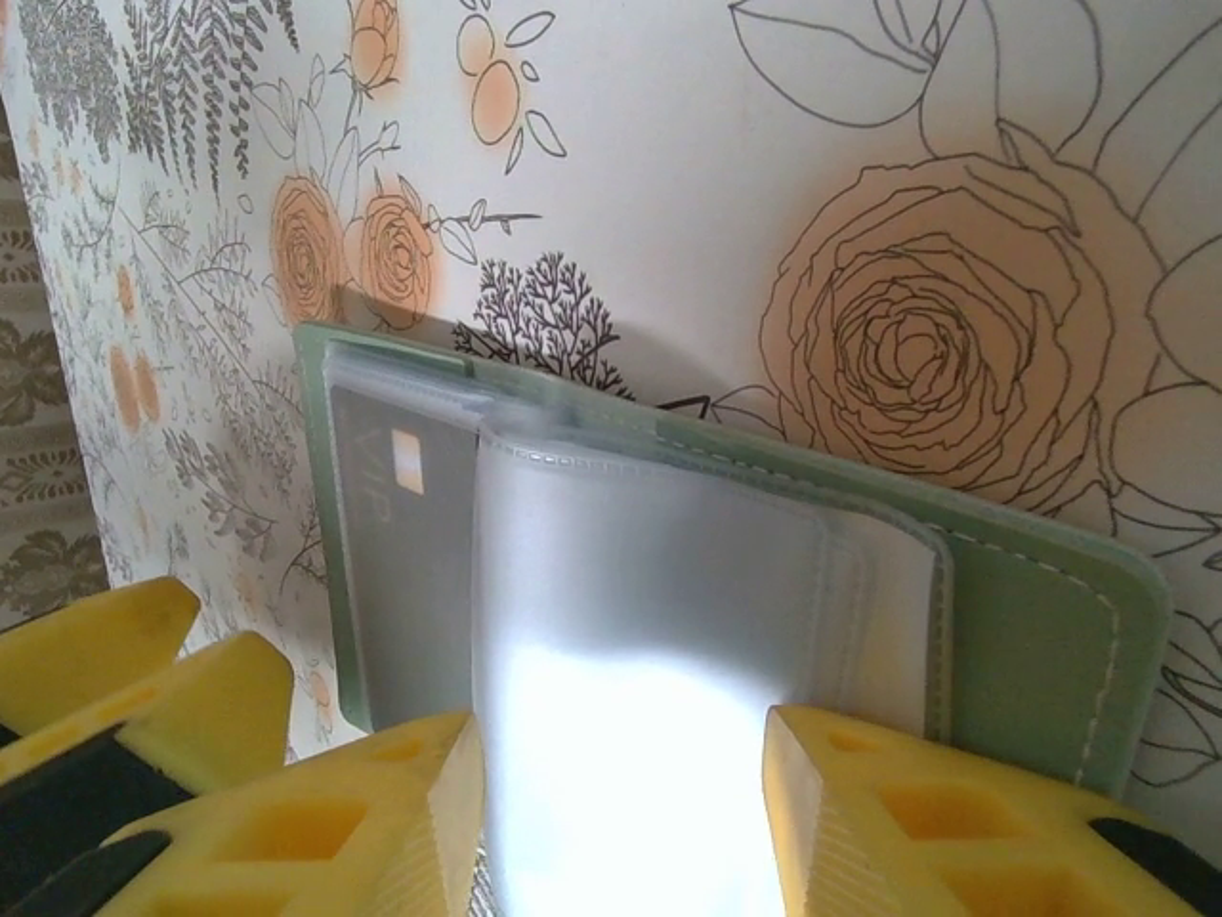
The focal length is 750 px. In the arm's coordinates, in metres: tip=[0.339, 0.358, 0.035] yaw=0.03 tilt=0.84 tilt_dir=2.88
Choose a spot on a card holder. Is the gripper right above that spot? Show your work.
Card holder: pixel (1041, 640)
Going straight down, the gripper lands at: (688, 705)
Offset right in the picture ≈ 0.040 m
Offset up in the picture ≈ 0.021 m
Picture right, in the arm's axes = (cos(yaw), sin(yaw)) = (cos(0.03), sin(0.03)) = (1.000, 0.030)
Picture up, in the arm's axes = (-sin(yaw), cos(yaw)) = (-0.030, 1.000)
Move = offset right * picture right + offset up * picture up = 0.040 * (1.000, 0.030) + 0.021 * (-0.030, 1.000) = (0.039, 0.022) m
Target = tip + move = (0.339, 0.358) + (0.039, 0.022) = (0.378, 0.380) m
Length of the move = sqrt(0.039^2 + 0.022^2) = 0.045 m
Lined up (within 0.02 m)? 0.045 >= 0.02, so no
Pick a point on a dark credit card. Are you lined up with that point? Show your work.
Dark credit card: pixel (401, 554)
Going straight down, the gripper lands at: (688, 705)
Offset right in the picture ≈ -0.067 m
Offset up in the picture ≈ 0.006 m
Picture right, in the arm's axes = (cos(yaw), sin(yaw)) = (cos(0.03), sin(0.03)) = (1.000, 0.030)
Picture up, in the arm's axes = (-sin(yaw), cos(yaw)) = (-0.030, 1.000)
Move = offset right * picture right + offset up * picture up = -0.067 * (1.000, 0.030) + 0.006 * (-0.030, 1.000) = (-0.067, 0.004) m
Target = tip + move = (0.339, 0.358) + (-0.067, 0.004) = (0.272, 0.362) m
Length of the move = sqrt((-0.067)^2 + 0.004^2) = 0.067 m
Lined up (within 0.02 m)? 0.067 >= 0.02, so no
